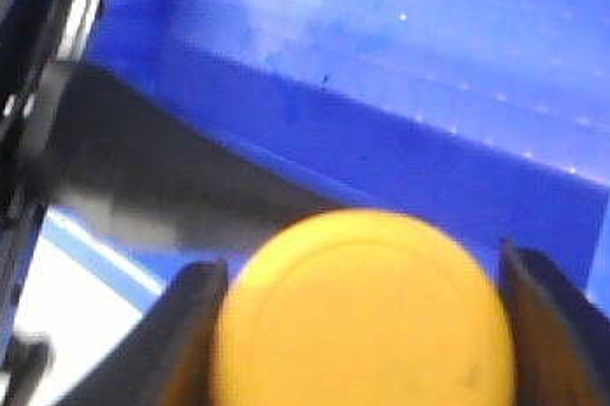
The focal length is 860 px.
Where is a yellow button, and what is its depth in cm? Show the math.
Position in the image: (365, 382)
Edges: (214, 368), (512, 368)
Apparent span = 512 - 214 = 298 px
True span ≈ 3.4 cm
Depth = focal length * true span / apparent span = 860 * 3.4 / 298 = 9.8 cm
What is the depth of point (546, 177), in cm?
36.1
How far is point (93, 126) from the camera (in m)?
0.15
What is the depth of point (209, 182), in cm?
15.3
